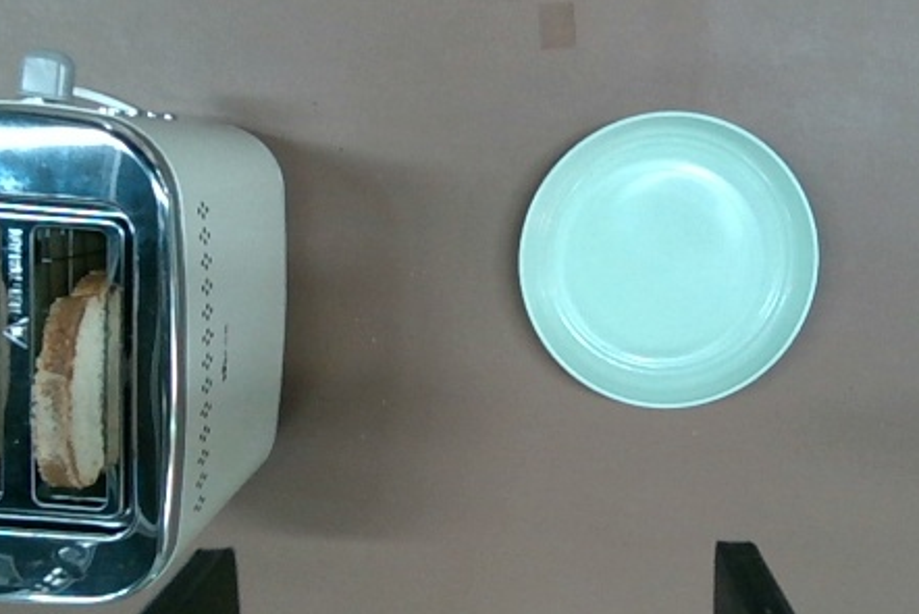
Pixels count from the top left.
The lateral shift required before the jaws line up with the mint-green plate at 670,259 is 4.1 in right.
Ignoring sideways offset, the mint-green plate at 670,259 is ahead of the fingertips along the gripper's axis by 15.4 in.
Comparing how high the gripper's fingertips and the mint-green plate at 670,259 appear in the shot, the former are lower.
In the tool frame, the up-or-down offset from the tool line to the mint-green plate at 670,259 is 1.1 in up.
